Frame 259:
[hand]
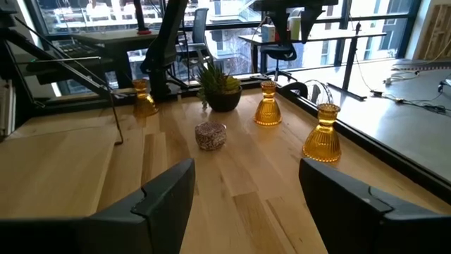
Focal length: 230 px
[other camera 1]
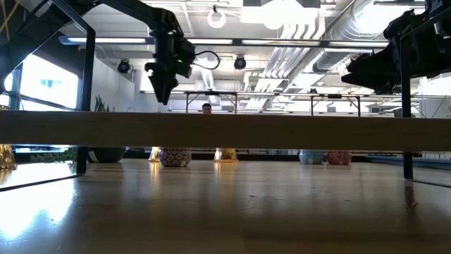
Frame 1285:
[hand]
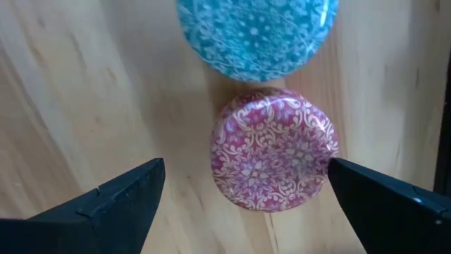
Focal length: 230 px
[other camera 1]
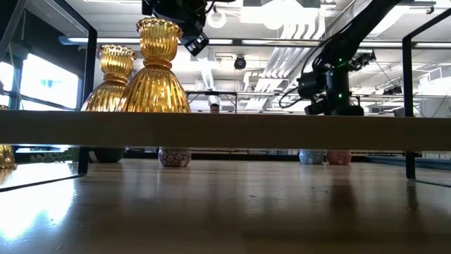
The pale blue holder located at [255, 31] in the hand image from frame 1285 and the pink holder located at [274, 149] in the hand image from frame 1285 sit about two inches from each other.
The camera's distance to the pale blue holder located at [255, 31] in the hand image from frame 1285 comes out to three inches.
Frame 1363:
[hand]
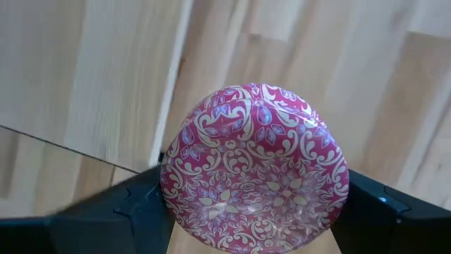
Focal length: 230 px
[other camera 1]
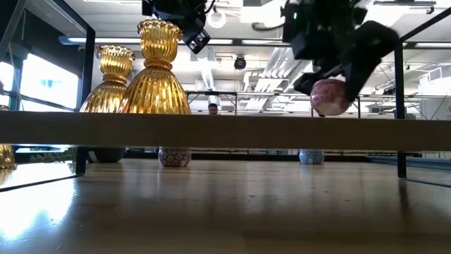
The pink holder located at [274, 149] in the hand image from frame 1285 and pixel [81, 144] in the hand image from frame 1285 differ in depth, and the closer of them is the pink holder located at [274, 149] in the hand image from frame 1285.
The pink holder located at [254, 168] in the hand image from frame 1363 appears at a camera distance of three inches.
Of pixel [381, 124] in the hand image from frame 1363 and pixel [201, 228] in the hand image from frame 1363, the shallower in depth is pixel [201, 228] in the hand image from frame 1363.
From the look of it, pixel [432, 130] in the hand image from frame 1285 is six inches from the camera.
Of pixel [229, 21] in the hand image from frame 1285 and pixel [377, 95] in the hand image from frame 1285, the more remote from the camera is pixel [377, 95] in the hand image from frame 1285.
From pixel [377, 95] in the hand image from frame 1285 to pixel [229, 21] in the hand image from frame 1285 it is five inches.
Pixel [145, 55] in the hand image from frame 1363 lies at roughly seven inches from the camera.
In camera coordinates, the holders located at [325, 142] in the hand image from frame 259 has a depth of sixteen inches.
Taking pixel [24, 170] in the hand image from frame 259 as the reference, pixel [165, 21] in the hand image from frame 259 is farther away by eleven inches.
